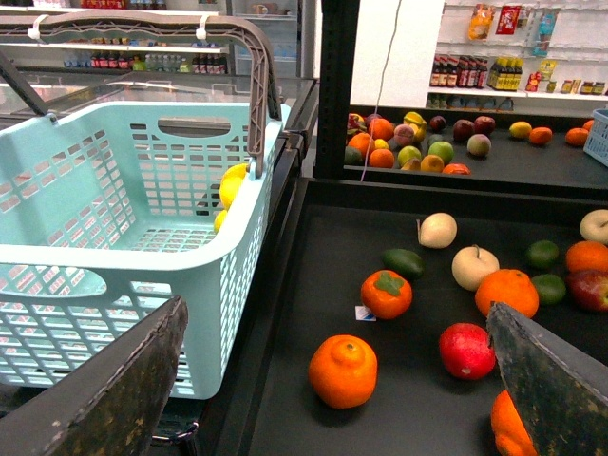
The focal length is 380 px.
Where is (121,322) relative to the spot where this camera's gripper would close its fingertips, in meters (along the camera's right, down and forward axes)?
(-0.136, 0.042, 0.160)

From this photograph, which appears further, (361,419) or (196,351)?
(361,419)

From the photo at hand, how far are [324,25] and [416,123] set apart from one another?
2.855 feet

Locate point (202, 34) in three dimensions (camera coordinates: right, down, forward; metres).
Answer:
(-0.079, -0.154, 0.294)

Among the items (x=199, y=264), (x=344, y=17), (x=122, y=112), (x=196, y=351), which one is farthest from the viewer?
(x=344, y=17)

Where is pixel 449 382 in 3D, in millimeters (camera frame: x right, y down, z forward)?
(212, 218, 545)

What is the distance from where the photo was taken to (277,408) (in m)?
0.504

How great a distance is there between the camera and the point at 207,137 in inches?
21.03

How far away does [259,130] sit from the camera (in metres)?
0.306

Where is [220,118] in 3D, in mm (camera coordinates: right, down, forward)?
(-114, -157, 523)

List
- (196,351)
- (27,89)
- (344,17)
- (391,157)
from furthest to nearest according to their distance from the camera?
1. (391,157)
2. (344,17)
3. (27,89)
4. (196,351)

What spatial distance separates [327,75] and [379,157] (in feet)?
1.264

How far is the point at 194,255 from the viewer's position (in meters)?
0.212

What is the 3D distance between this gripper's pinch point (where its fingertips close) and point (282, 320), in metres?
0.555

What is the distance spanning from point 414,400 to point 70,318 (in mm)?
444

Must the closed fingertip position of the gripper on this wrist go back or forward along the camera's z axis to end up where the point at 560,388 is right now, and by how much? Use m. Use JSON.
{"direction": "back", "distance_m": 0.026}

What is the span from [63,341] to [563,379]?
12.54 inches

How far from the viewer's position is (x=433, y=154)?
1.173m

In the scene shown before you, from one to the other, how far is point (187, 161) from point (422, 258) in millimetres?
516

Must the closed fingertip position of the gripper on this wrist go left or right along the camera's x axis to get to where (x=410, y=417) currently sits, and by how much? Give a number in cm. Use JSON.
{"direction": "right", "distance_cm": 13.4}

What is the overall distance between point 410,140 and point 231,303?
4.023 feet

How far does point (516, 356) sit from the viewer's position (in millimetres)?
88

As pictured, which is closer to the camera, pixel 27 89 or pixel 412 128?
pixel 27 89

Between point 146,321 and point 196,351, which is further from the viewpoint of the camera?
point 196,351

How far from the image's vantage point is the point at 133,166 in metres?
0.553

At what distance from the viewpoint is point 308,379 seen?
544 mm

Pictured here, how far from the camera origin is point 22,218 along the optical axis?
379 mm
